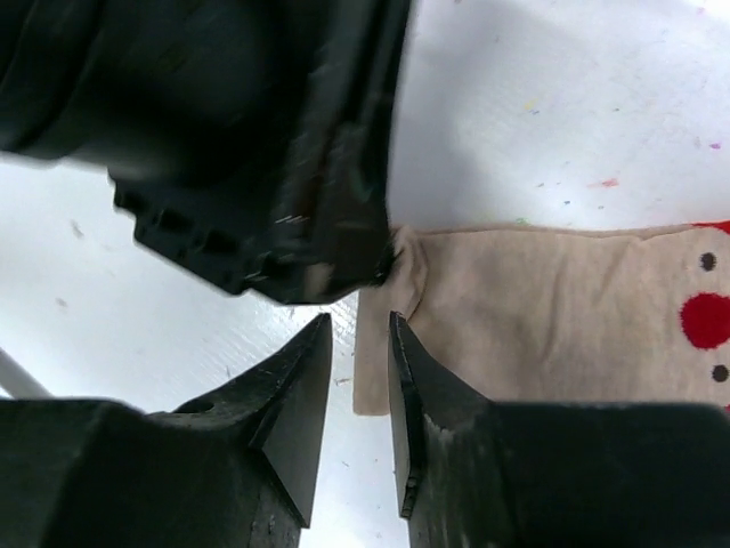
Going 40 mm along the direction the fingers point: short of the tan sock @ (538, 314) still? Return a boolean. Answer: false
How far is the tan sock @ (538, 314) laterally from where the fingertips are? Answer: right by 7.2 cm
